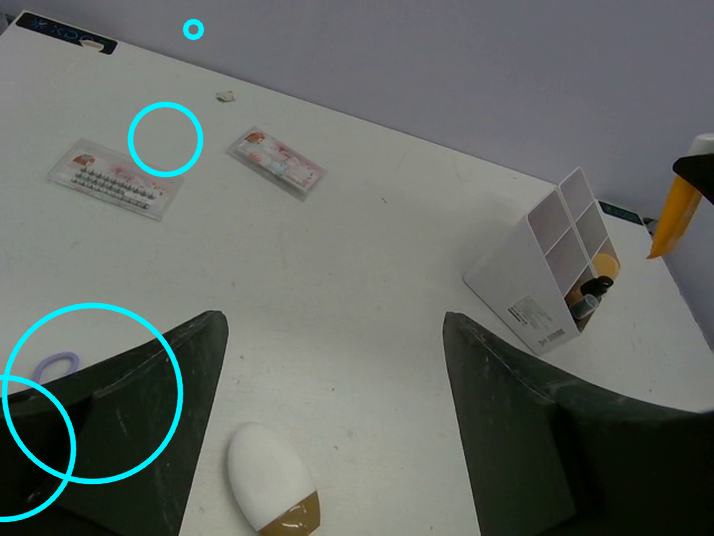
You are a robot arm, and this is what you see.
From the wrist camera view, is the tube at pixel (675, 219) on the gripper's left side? no
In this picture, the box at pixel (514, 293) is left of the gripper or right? right
